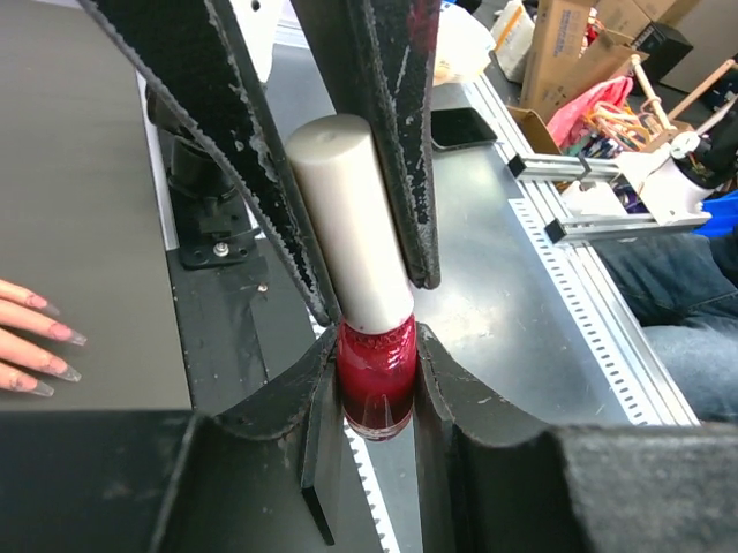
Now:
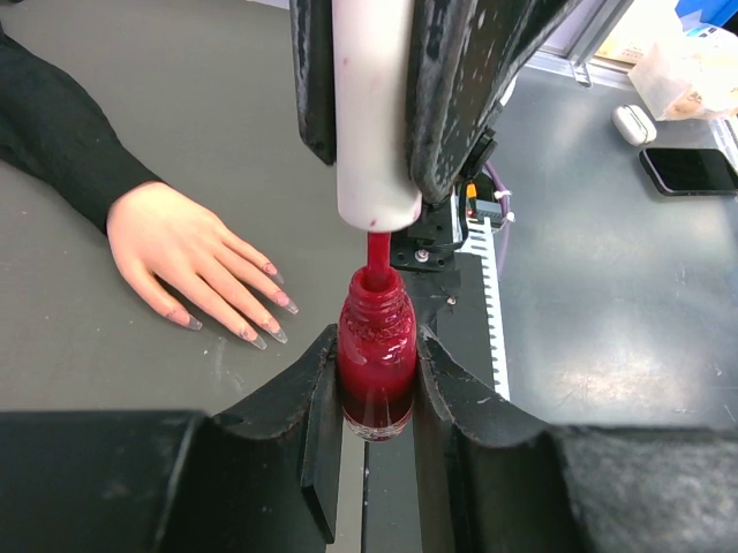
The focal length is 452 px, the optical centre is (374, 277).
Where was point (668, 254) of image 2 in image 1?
[451, 202]
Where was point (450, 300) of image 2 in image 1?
[260, 287]
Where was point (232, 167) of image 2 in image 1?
out of view
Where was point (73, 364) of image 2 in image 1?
out of view
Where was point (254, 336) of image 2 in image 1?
[33, 384]
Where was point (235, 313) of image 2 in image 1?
[1, 364]
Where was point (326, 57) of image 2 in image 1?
moved
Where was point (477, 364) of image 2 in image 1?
[302, 343]
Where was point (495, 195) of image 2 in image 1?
hidden
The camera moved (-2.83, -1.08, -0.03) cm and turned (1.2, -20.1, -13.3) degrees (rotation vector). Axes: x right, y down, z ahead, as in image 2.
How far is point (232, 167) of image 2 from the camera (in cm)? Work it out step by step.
Same point in image 1: out of view, so can't triangulate
Estimated depth ≈ 44.7 cm
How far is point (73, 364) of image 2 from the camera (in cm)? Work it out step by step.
Same point in image 1: out of view, so can't triangulate
Estimated depth ≈ 33.3 cm
